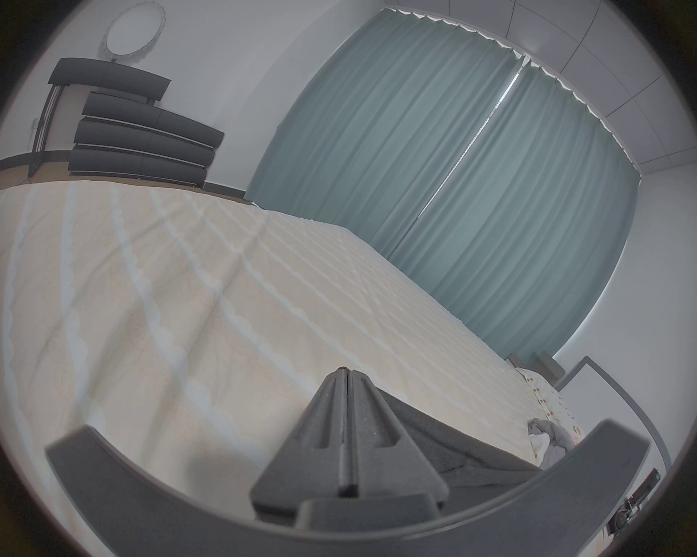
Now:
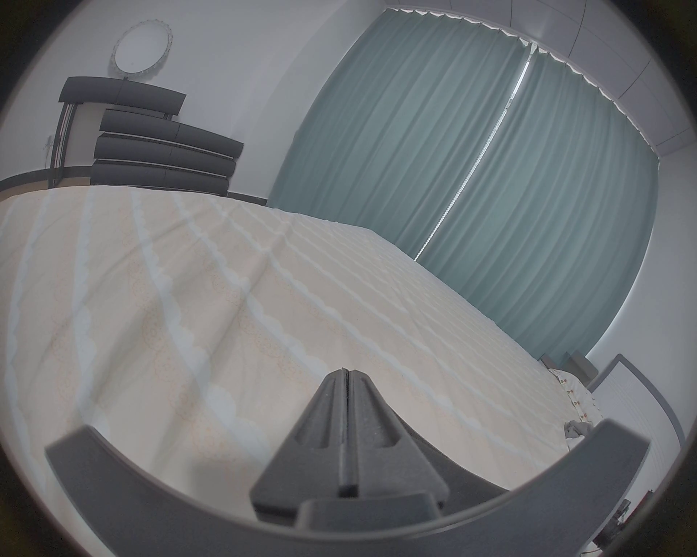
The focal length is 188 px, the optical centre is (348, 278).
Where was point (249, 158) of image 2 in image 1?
[228, 148]
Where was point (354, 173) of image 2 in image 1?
[334, 171]
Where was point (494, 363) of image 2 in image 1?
[456, 361]
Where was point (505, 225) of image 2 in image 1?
[478, 230]
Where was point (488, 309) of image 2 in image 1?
[457, 309]
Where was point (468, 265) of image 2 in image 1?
[440, 267]
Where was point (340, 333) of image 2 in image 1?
[305, 332]
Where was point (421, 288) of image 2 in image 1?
[390, 289]
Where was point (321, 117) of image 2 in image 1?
[305, 111]
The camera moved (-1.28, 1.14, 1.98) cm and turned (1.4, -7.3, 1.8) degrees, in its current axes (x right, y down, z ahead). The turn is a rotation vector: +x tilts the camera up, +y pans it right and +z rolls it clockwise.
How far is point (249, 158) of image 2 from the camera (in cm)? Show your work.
Match in image 1: (228, 148)
Lens distortion: too large to triangulate
Estimated depth ≈ 142.7 cm
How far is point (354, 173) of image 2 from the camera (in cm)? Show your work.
Match in image 1: (334, 171)
Lens distortion: too large to triangulate
Estimated depth ≈ 141.5 cm
